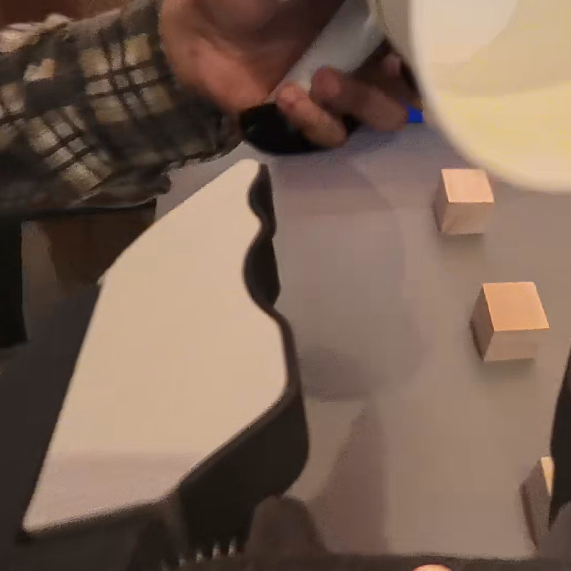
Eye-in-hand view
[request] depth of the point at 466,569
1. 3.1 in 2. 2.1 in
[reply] 2. 2.1 in
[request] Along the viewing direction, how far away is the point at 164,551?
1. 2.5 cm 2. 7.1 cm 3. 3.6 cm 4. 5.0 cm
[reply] 2. 7.1 cm
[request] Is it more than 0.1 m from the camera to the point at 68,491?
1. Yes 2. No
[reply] 2. No
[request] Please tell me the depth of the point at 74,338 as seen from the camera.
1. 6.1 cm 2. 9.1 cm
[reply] 2. 9.1 cm
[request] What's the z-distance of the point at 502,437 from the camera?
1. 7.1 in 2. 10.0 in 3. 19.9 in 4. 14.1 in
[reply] 4. 14.1 in
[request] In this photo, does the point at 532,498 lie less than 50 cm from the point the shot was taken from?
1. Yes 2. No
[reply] 1. Yes
